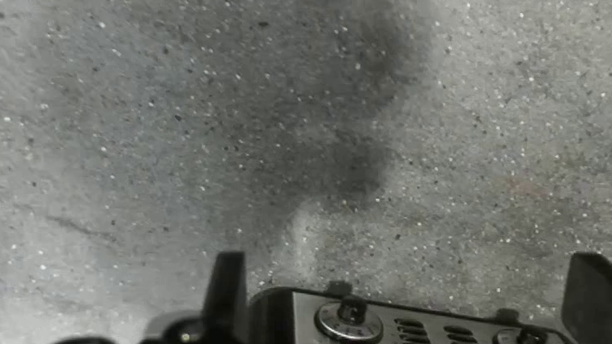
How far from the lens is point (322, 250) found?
1.530 feet

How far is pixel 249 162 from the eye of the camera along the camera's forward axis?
439 millimetres

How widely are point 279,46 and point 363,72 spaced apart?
6.1cm

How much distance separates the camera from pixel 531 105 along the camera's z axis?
17.12 inches

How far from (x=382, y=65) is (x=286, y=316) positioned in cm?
19.2

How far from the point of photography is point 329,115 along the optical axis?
43.0 cm

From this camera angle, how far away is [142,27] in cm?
40.3

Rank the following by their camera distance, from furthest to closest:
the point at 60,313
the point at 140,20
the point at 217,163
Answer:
the point at 60,313 → the point at 217,163 → the point at 140,20

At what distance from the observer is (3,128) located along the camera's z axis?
1.382ft

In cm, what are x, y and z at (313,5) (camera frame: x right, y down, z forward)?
(0.5, -11.1, 40.4)

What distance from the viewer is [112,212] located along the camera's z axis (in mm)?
447

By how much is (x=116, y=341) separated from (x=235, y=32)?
0.274 meters

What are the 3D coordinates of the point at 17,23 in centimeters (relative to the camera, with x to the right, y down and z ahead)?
(-19.2, -9.9, 39.7)

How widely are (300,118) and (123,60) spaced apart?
128 mm

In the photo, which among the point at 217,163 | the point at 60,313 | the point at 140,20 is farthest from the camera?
the point at 60,313

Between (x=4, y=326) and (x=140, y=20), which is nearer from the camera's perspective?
(x=140, y=20)

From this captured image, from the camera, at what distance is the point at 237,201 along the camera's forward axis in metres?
0.449

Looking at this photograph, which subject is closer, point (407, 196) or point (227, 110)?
point (227, 110)

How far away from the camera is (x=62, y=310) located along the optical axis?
0.476 metres

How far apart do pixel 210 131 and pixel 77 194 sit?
4.43 inches

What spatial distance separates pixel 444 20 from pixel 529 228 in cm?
17.7

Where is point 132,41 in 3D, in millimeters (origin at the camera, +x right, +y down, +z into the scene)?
(-118, -88, 405)

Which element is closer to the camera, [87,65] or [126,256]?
[87,65]
